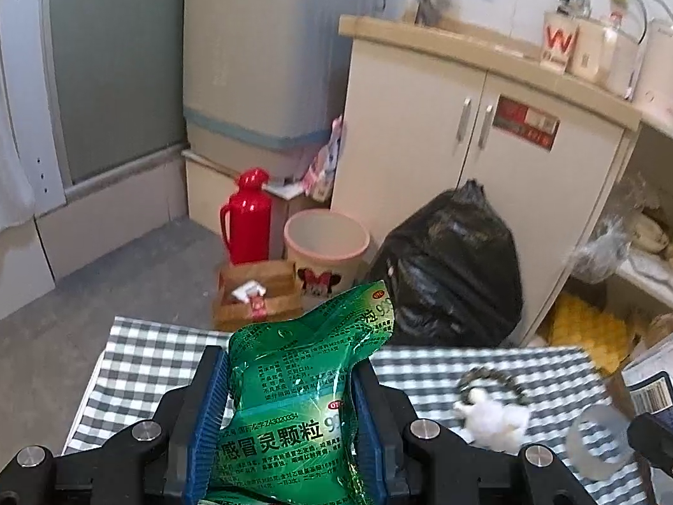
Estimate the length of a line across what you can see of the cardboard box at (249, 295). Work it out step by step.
True span ≈ 18.9 cm
Opposite edges: (215, 299), (301, 291)
Apparent span = √((301 − 215)² + (299 − 291)²) = 86 px
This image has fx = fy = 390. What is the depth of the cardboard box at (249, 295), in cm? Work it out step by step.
Depth = focal length × true span ÷ apparent span = 390 × 18.9 ÷ 86 = 85.7 cm
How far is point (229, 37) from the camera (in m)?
0.99
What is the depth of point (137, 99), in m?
1.14
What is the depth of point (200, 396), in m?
0.09
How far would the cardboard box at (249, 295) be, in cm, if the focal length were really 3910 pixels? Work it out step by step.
Depth = focal length × true span ÷ apparent span = 3910 × 18.9 ÷ 86 = 859.3 cm
